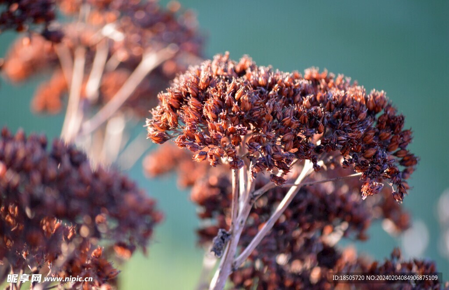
depth at the dried plant sprig at <283, 122>: 16.4 centimeters.
measured distance the thick pale stem at <274, 215> to the dried plant sprig at <283, 122>: 3.4 centimeters.
true distance pixel <384, 120> to pixel <9, 170>: 10.9 centimeters.
